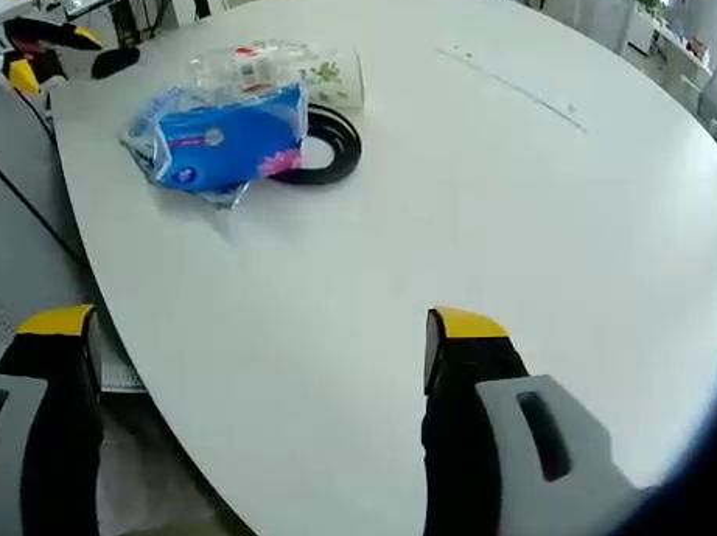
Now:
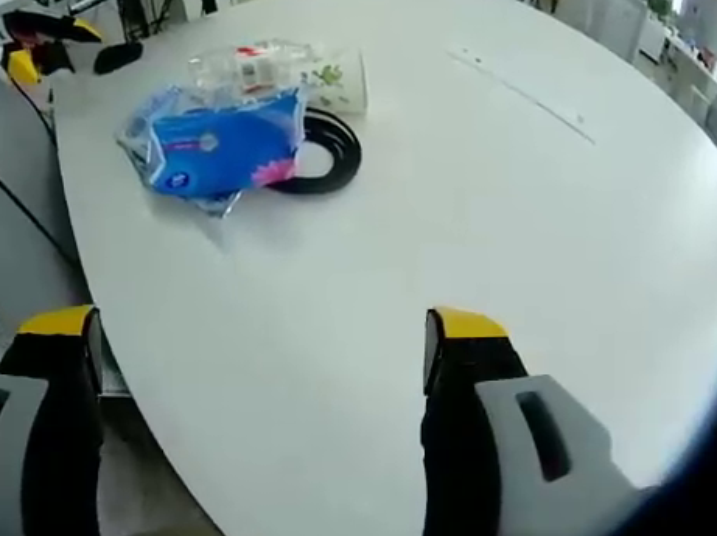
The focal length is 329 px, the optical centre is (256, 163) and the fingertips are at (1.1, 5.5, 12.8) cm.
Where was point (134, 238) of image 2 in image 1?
[141, 232]
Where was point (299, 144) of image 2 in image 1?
[303, 136]
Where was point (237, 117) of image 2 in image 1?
[240, 112]
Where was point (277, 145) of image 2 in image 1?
[282, 137]
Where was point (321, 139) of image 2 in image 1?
[322, 133]
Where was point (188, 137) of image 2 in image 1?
[194, 133]
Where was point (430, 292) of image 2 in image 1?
[427, 289]
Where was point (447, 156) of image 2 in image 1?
[442, 148]
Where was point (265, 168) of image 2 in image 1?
[271, 159]
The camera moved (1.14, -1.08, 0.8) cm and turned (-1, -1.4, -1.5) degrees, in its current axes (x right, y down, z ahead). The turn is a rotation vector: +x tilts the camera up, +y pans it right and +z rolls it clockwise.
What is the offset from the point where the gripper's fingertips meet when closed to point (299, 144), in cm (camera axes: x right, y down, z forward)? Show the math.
In image 1: (303, 136)
Lens distortion: small
With the camera's turn undone = (303, 136) rotated by (1, 1.4, 1.5) degrees = (312, 131)
Parallax in x = 312 - 299 = 13 px
Pixels from centre = 312 - 256 = 56 px
Depth = (focal length × move right - pixels from centre × move ahead) / parallax = (329 × 1.14 - 56 × 0.8) / 13 = (375.06 - 44.8) / 13 = 330.26 / 13 = 25.4 cm
Right of the camera = (x - centre x) × depth / focal length = (299 - 256) × 25.4 / 329 = 3.3 cm
Down from the camera = (y - centre y) × depth / focal length = (144 - 163) × 25.4 / 329 = -1.5 cm
Offset = (right, down, depth) - fingertips = (3.3, -1.5, 25.4) - (1.1, 5.5, 12.8) = (2.2, -7.0, 12.6) cm
Between the fingers? no
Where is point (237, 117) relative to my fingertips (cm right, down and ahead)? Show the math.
In image 1: (240, 112)
Lens distortion: too large to triangulate
Depth by eye ≈ 26.8 cm
Right of the camera = (x - centre x) × depth / focal length = (237 - 256) × 26.8 / 329 = -1.5 cm
Down from the camera = (y - centre y) × depth / focal length = (117 - 163) × 26.8 / 329 = -3.7 cm
Offset = (right, down, depth) - fingertips = (-1.5, -3.7, 26.8) - (1.1, 5.5, 12.8) = (-2.6, -9.2, 14.0) cm
Between the fingers? no
